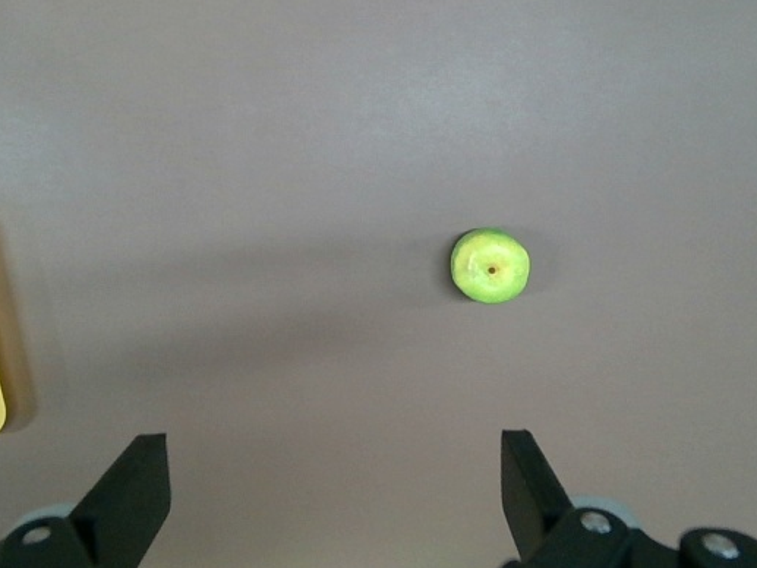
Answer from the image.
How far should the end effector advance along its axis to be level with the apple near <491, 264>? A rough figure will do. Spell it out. Forty-one centimetres.
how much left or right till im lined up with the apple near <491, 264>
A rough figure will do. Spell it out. Right fourteen centimetres.
